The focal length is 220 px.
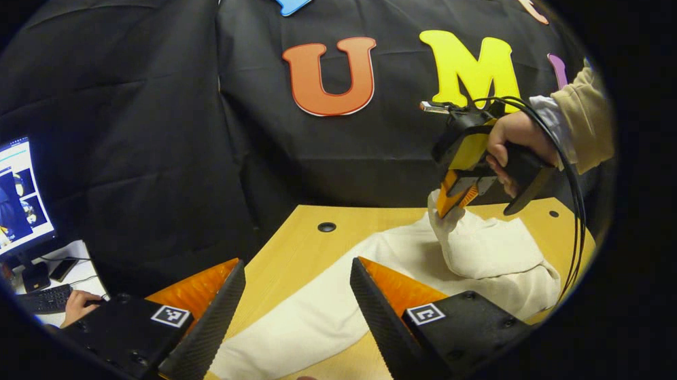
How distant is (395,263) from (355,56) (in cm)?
64.4

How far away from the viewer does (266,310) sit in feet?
1.017

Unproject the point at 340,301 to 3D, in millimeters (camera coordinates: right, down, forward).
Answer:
(12, 218, 329)

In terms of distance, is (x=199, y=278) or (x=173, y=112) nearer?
(x=199, y=278)

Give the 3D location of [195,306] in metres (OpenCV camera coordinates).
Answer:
(-0.062, 0.065, 0.071)

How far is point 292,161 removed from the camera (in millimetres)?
701

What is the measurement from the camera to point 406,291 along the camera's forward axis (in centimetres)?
10.1

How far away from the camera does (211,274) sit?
4.11 inches

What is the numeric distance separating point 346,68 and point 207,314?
0.703 m

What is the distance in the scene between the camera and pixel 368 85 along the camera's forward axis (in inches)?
22.53

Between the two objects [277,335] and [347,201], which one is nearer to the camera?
[277,335]

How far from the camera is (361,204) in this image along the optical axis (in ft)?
2.331

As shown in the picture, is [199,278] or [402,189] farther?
[402,189]

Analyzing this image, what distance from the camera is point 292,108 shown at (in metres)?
0.642

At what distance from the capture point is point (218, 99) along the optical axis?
63.9 centimetres

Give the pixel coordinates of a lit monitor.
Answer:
[7, 197]

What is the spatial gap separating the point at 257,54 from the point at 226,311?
0.814m

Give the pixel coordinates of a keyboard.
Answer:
(46, 298)

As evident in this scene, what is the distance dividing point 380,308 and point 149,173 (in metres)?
0.774
